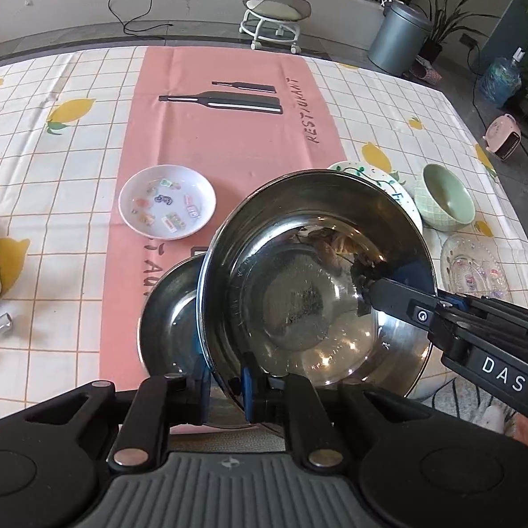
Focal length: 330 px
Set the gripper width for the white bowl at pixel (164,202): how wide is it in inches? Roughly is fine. 4
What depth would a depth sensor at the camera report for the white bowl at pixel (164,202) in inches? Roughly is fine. 13
